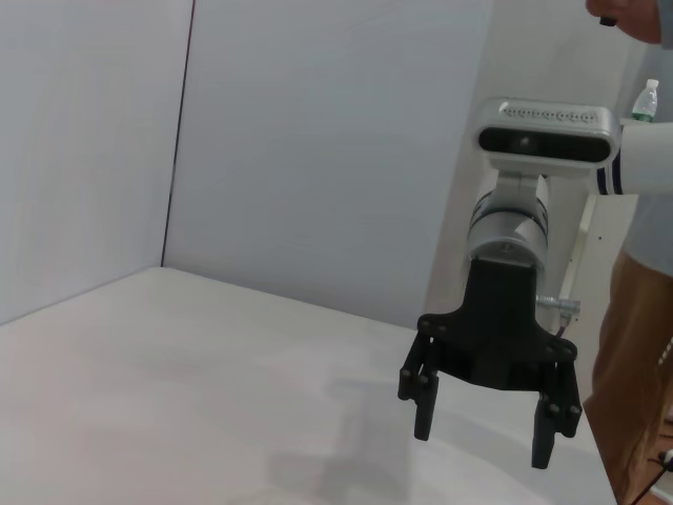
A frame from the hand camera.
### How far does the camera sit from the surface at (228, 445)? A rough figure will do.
around 51 centimeters

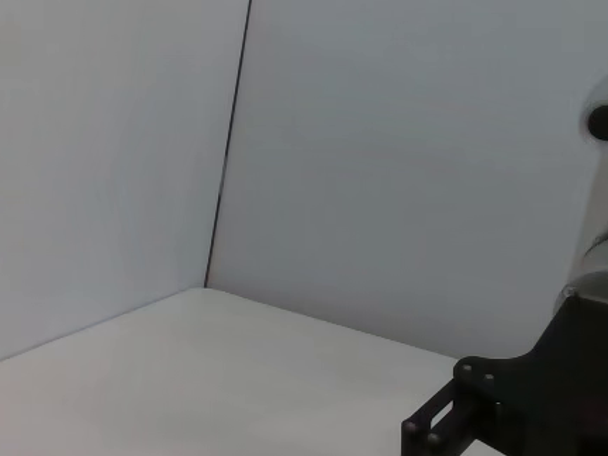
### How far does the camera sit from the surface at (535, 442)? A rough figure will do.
around 35 centimeters

